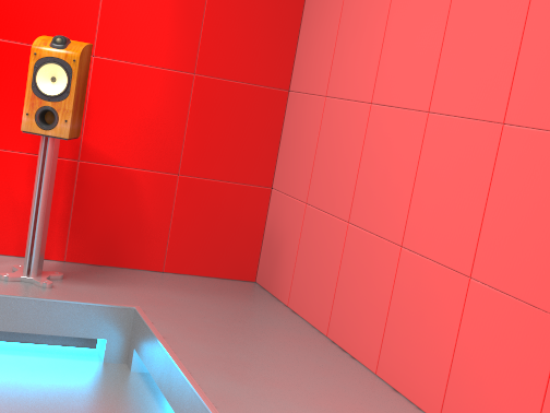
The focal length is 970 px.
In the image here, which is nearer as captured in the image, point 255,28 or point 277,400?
point 277,400

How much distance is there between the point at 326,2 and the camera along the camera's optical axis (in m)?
4.62

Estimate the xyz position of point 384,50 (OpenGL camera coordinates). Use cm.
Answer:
(44, 62, -397)

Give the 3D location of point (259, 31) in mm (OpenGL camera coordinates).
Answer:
(-79, 862, -4845)

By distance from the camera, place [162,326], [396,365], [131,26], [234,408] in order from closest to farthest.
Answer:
[234,408] → [396,365] → [162,326] → [131,26]

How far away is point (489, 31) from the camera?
128 inches

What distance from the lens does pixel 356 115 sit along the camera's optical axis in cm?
414

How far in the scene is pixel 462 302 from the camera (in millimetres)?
3164

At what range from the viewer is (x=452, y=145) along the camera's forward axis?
3.36 metres

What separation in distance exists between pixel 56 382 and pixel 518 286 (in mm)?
1807

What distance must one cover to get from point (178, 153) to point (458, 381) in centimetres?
217

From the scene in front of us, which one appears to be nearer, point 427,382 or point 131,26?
point 427,382

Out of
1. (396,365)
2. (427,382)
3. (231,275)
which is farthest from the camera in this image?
(231,275)

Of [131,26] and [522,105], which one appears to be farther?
[131,26]

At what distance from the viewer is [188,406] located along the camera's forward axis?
3138 millimetres

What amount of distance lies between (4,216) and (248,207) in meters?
1.22

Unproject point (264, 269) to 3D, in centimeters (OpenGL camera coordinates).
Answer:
(-5, -32, -495)

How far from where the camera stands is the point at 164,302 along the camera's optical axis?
13.9ft

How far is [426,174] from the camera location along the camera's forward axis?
3.51 m

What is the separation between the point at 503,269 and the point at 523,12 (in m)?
0.80

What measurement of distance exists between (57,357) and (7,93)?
4.28ft

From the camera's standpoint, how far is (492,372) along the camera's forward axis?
9.67ft

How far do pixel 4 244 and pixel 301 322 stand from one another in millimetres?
1485
